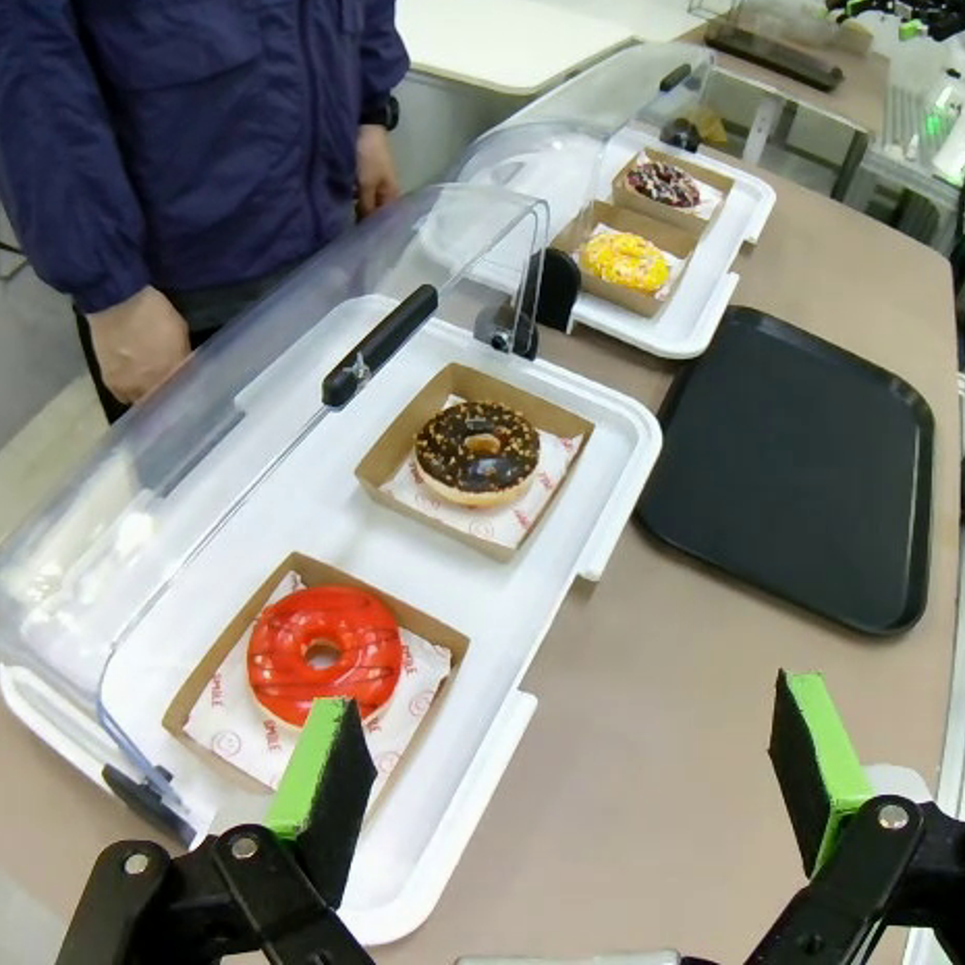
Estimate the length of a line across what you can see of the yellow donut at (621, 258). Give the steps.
Physical size ≈ 9.1 cm
Edges: (583, 248), (669, 271)
Size in the image = √((669 − 583)² + (271 − 248)²) = 89 px
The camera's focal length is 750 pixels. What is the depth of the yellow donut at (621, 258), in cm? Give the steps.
Depth = focal length × physical size / size in the image = 750 × 9.1 / 89 = 76.7 cm
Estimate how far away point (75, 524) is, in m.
0.31
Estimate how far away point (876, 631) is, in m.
0.52
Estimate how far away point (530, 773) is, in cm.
43.2
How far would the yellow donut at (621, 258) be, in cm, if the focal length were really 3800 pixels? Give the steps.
Depth = focal length × physical size / size in the image = 3800 × 9.1 / 89 = 388.5 cm
